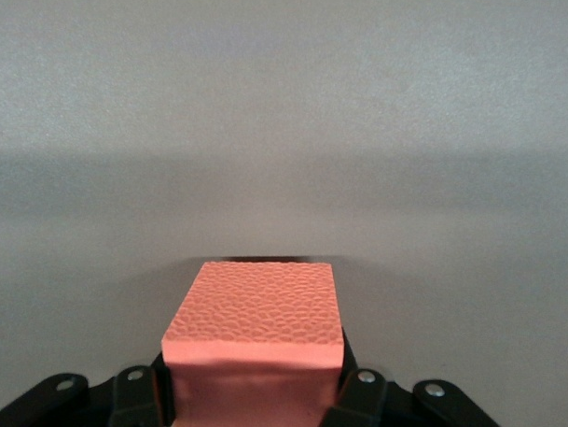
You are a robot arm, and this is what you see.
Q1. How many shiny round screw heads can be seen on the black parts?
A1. There are four shiny screw heads visible.

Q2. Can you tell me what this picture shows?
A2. A salmon-pink block with a pebbled top sits between the black fingers of a gripper, in front of a plain grey surface.

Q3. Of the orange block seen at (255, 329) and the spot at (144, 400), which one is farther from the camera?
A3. The orange block seen at (255, 329)

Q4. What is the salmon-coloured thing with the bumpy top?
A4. A textured block

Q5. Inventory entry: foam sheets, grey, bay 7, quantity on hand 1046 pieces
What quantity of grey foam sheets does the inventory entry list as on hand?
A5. The entry lists 1046 pieces on hand.

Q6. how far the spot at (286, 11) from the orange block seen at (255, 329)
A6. Approx. 13 centimeters

